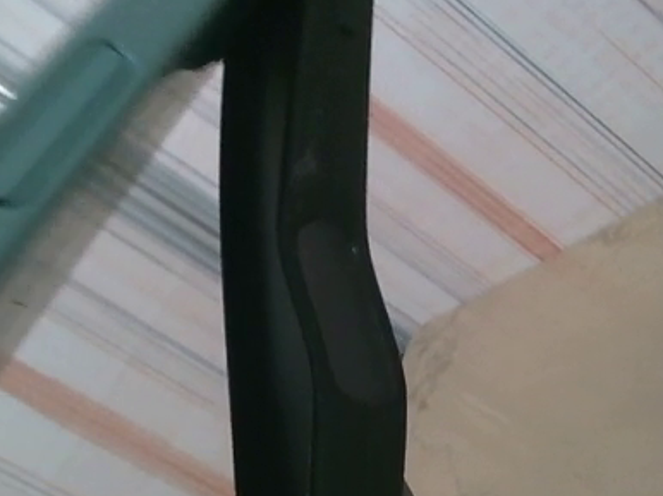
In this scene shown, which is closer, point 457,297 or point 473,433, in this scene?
point 473,433

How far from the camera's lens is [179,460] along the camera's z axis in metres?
0.716

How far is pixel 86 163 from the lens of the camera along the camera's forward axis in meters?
0.074

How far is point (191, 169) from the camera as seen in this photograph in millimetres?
775

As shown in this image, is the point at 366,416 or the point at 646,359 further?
the point at 646,359

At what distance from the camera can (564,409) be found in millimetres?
493

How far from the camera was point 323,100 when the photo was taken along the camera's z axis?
7.9 cm

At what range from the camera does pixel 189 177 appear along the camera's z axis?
31.06 inches

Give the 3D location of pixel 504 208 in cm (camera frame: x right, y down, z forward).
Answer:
(16.2, -3.7, 63.2)

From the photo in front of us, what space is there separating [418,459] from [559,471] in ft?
0.666

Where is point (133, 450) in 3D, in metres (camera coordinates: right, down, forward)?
(-0.206, 0.211, 0.699)

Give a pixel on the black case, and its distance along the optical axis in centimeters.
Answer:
[323,268], 7.3 centimeters

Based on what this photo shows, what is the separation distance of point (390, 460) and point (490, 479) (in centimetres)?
49.5

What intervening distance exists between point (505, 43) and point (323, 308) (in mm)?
481

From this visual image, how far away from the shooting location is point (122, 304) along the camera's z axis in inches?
29.71

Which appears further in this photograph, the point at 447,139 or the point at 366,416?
the point at 447,139

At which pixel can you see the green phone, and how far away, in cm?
[31,148], 7.0 cm

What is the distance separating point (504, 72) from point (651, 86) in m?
0.107

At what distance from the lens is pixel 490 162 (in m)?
0.597
